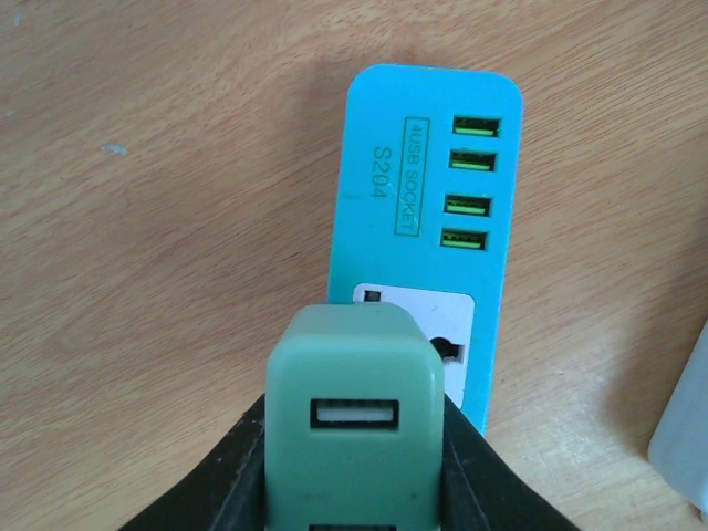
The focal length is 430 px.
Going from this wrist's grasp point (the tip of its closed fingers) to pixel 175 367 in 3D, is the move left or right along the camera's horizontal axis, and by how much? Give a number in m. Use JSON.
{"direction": "left", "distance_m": 0.065}

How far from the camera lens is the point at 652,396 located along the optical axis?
0.479ft

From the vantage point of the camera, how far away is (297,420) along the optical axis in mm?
62

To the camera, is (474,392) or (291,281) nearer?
(474,392)

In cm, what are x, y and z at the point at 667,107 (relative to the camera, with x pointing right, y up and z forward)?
(10.5, 5.1, 14.2)

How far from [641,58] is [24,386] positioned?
24.9cm

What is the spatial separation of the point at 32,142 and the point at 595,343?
21.5cm

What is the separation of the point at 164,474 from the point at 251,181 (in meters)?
0.11

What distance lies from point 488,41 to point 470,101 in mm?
44

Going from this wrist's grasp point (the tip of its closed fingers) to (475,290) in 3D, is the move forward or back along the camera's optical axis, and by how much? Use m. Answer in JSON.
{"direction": "forward", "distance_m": 0.024}

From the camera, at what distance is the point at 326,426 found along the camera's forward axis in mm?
64

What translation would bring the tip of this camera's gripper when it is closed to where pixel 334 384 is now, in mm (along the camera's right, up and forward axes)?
(-3, 16, -33)

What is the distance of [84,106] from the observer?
0.16 m

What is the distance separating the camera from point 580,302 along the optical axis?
147 millimetres

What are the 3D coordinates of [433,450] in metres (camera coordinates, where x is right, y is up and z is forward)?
(0.012, -0.027, 0.062)

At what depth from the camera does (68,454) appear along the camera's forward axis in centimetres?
16.3

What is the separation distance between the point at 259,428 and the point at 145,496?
0.13 m

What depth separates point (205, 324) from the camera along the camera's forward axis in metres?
0.16

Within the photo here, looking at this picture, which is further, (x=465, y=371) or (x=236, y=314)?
(x=236, y=314)

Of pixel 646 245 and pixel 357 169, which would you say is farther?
pixel 646 245

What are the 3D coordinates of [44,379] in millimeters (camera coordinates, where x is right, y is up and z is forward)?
(-116, -45, 162)

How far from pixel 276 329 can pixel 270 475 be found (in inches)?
3.84

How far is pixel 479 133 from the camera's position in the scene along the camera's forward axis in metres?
0.12

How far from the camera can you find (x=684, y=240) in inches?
5.64

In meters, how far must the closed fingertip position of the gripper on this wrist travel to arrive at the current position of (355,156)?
0.07
